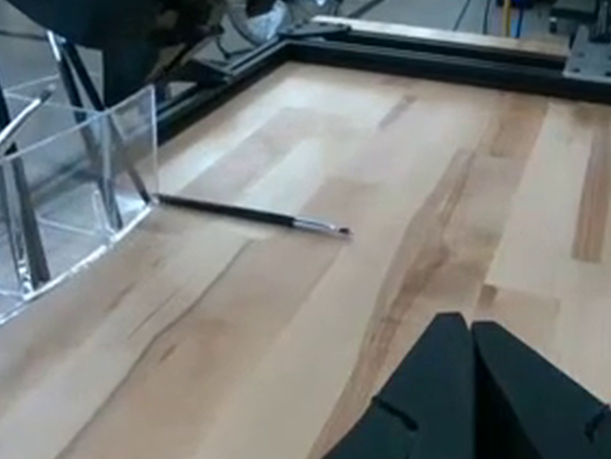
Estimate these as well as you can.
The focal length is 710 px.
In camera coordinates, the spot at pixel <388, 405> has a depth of 7.4 cm.
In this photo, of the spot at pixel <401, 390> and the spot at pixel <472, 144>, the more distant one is the spot at pixel <472, 144>.
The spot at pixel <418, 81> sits 68.5 cm from the camera.
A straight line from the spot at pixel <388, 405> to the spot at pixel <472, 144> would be 50.4 cm long.
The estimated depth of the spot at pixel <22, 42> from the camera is 352.6 cm.
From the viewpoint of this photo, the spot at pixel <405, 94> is 65.0 cm away.
